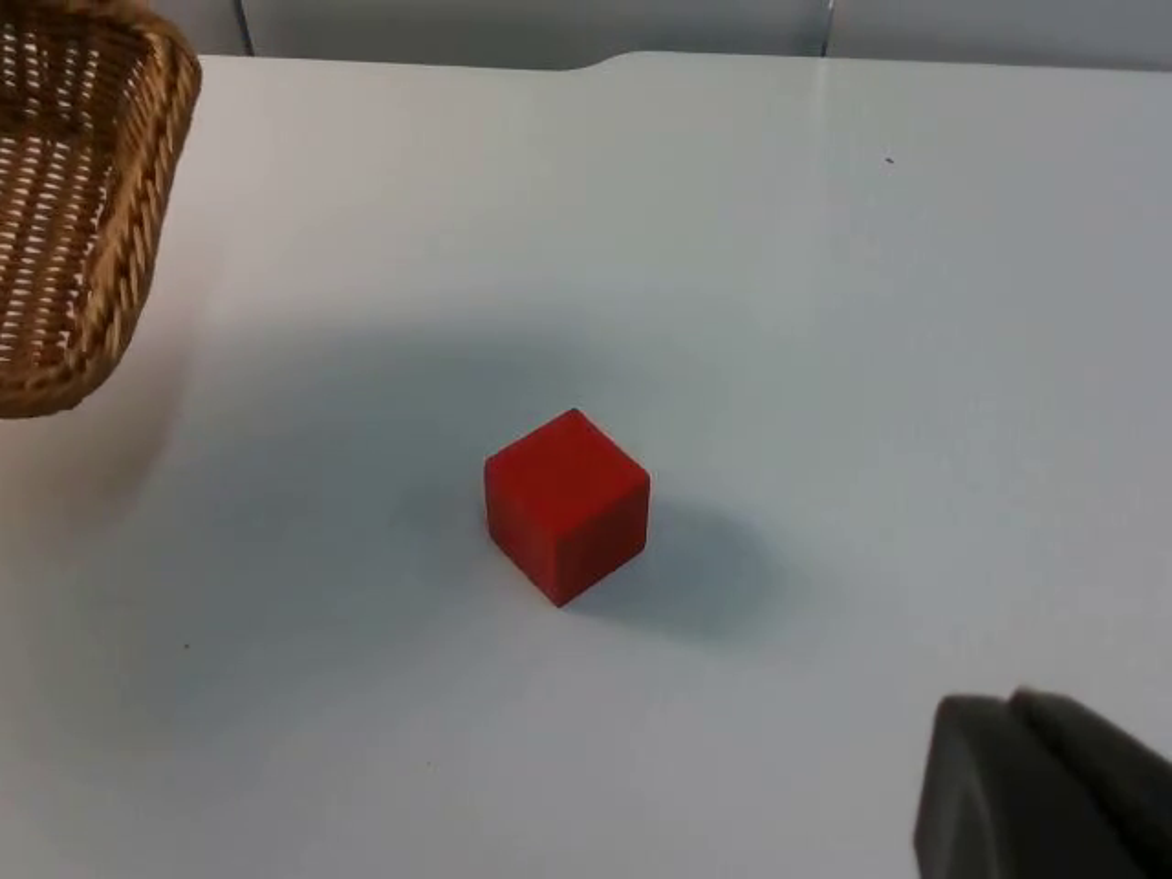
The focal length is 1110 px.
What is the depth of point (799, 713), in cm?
43.8
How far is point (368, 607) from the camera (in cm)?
47.0
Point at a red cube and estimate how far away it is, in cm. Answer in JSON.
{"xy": [566, 504], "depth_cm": 44.2}
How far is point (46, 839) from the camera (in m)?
0.404
